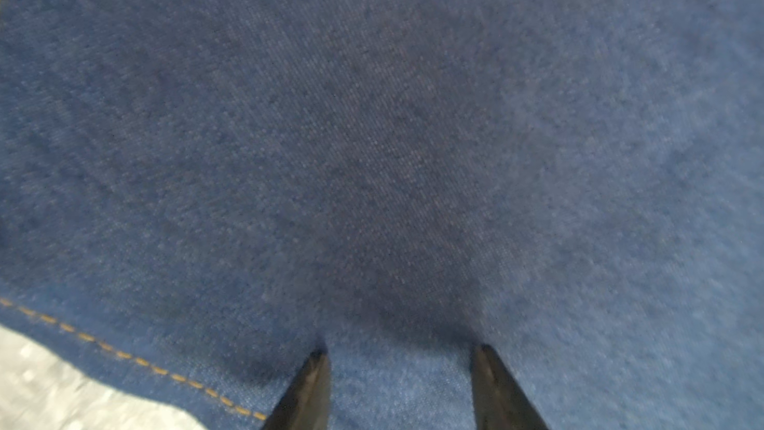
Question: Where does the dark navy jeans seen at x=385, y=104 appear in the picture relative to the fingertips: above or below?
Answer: Above.

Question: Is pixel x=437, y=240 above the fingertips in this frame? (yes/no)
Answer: Yes.

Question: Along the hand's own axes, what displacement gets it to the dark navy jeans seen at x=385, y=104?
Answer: Left 0.1 inches; up 2.4 inches; forward 0.9 inches.

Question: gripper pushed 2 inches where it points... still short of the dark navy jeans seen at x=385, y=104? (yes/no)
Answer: No.

